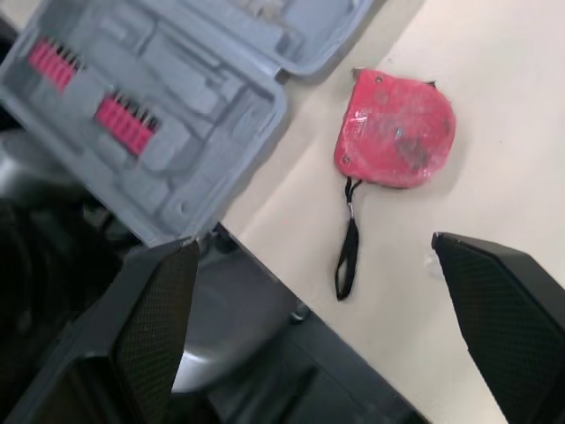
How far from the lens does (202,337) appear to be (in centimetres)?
26.8

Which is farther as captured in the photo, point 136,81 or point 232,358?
point 232,358

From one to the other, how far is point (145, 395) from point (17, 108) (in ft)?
0.869

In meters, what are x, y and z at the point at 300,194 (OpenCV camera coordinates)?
(0.010, -0.010, 0.203)

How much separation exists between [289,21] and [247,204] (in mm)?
113

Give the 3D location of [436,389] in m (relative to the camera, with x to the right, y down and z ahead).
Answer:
(0.079, 0.093, 0.178)

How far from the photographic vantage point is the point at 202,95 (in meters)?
0.207

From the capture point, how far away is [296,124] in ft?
0.678

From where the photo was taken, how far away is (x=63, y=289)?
24.9cm

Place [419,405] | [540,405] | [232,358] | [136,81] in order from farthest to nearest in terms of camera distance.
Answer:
[232,358] > [136,81] > [419,405] > [540,405]

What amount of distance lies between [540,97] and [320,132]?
116 millimetres

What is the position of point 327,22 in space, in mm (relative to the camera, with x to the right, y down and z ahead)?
(25, -110, 200)

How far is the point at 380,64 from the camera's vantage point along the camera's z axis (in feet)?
0.649

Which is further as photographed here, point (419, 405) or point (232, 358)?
point (232, 358)

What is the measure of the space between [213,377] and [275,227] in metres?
0.149

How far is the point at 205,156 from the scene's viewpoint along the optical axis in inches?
8.29

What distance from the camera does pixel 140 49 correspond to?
229 mm

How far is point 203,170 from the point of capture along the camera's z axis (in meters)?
0.210

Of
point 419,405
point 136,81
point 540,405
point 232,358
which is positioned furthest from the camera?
point 232,358

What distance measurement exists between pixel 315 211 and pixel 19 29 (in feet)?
0.904

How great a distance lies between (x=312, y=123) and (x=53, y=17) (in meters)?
0.206

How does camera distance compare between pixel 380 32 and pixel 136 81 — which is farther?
pixel 136 81

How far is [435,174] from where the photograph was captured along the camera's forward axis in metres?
0.188
